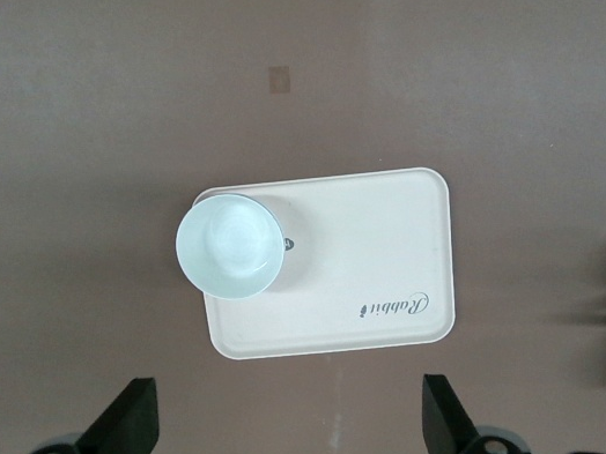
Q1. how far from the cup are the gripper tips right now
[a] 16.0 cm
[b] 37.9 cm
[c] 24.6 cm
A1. [b] 37.9 cm

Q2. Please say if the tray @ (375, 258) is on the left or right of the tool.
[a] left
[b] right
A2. [b] right

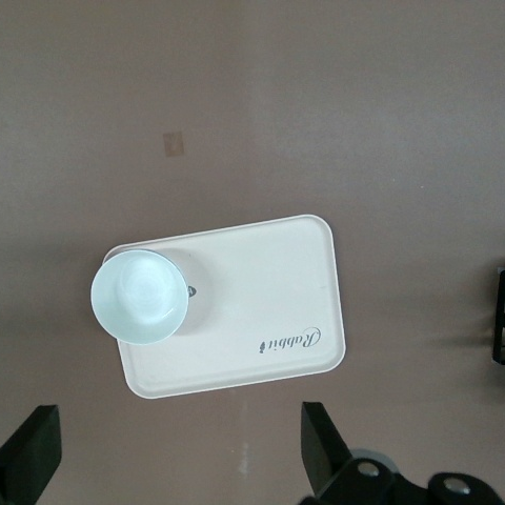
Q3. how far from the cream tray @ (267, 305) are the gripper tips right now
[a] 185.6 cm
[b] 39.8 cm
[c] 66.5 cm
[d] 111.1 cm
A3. [b] 39.8 cm

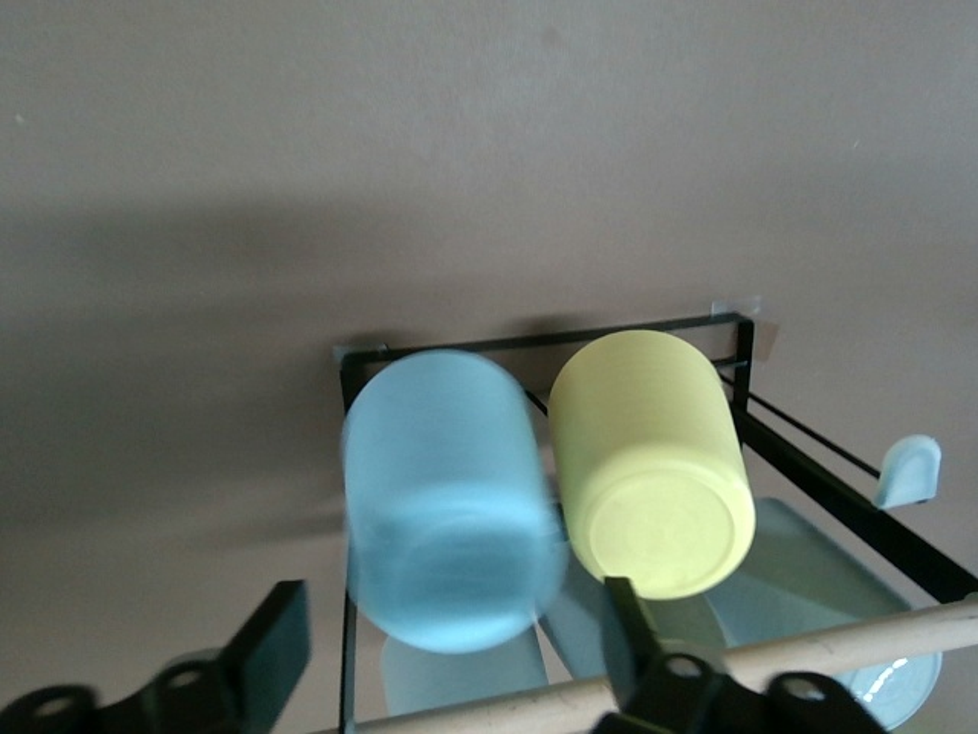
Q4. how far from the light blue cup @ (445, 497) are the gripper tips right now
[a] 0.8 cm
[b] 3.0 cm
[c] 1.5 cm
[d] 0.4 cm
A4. [b] 3.0 cm

